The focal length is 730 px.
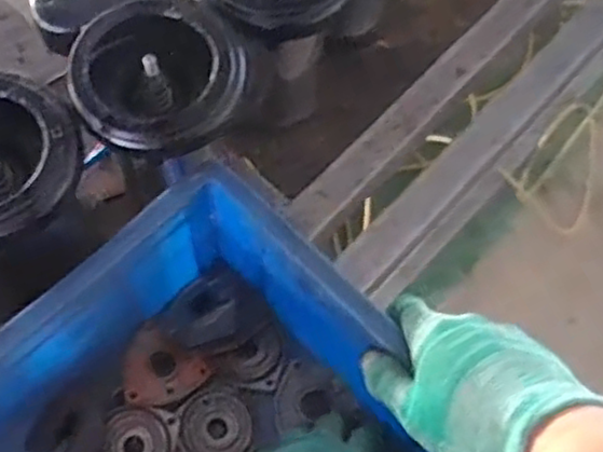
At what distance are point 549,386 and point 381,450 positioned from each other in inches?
6.98

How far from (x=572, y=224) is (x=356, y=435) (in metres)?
1.084

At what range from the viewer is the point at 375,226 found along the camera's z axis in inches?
25.23

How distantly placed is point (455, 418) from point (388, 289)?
0.808 metres

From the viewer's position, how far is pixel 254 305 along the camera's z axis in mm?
598

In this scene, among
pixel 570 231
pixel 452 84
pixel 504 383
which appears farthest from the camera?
pixel 570 231

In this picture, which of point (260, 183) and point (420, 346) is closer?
point (420, 346)

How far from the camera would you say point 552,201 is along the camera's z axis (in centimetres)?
150.9

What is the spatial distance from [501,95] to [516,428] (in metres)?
0.392

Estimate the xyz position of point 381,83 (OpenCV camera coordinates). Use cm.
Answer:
(8.3, -15.0, 77.7)

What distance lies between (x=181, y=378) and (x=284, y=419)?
0.086 meters

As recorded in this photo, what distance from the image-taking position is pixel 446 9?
818mm

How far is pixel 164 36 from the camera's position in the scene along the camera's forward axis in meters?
0.513

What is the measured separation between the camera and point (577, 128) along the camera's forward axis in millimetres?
1463

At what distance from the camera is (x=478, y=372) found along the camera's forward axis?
0.408m

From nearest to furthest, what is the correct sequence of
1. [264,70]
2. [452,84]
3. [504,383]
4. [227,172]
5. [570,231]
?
[504,383]
[227,172]
[264,70]
[452,84]
[570,231]

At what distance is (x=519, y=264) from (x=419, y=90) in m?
0.904

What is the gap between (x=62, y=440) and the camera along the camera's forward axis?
1.761 ft

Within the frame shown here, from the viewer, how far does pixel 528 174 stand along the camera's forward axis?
1419mm

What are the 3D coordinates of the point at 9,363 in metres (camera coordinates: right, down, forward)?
(-0.192, 0.090, 0.466)

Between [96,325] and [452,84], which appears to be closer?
[96,325]

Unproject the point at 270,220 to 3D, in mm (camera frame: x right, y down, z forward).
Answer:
(-21, -4, 483)

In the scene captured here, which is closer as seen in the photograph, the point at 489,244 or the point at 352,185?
the point at 352,185
